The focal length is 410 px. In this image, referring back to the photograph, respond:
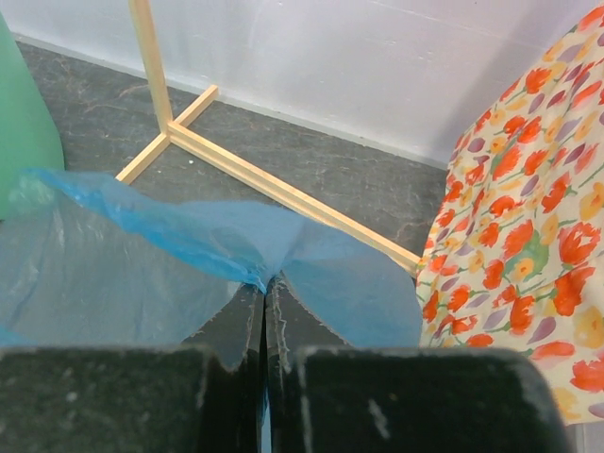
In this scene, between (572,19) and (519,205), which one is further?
(572,19)

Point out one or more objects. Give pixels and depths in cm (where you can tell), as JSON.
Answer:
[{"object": "trash bag", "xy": [98, 274]}, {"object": "wooden stand", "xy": [268, 184], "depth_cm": 64.3}]

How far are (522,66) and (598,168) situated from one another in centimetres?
33.1

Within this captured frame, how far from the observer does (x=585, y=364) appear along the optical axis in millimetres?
270

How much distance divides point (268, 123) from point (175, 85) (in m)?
0.198

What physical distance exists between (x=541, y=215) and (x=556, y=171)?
42 mm

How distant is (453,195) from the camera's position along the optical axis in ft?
2.027

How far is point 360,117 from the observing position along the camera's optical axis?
2.422 ft

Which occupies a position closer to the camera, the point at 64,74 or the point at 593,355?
the point at 593,355

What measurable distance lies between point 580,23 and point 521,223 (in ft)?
0.741

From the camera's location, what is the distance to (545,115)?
45.4 centimetres

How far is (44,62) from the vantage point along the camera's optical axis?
29.29 inches

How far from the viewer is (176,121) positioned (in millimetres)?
683

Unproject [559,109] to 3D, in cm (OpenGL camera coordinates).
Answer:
(25.9, 11.9, -43.2)

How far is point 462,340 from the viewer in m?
0.414

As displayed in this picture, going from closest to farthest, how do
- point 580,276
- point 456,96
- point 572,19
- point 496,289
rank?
point 580,276 < point 496,289 < point 572,19 < point 456,96

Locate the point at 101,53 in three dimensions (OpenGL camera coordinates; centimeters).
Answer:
(-39.0, 33.7, -76.1)

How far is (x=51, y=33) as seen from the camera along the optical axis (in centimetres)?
76.2
